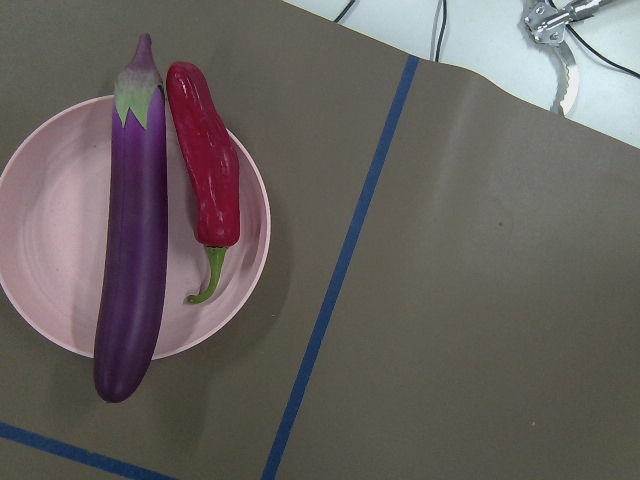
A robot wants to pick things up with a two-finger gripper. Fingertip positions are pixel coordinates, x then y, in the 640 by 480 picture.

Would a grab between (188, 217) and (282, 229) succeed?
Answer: Yes

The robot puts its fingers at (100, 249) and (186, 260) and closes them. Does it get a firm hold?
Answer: Yes

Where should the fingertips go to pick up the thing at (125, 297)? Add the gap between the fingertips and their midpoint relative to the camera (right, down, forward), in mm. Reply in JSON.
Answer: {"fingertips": [[96, 223], [191, 267]], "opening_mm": 76, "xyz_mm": [-130, 3, 345]}

